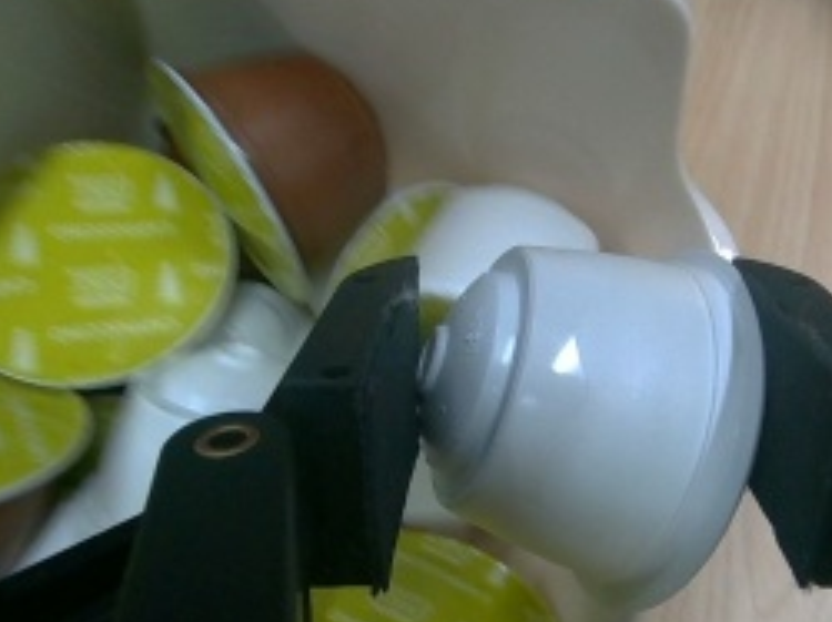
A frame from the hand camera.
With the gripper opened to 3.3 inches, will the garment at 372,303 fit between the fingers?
not in the image

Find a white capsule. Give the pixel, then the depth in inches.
600,410, 3.2 inches

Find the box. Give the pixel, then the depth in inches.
534,48, 5.1 inches

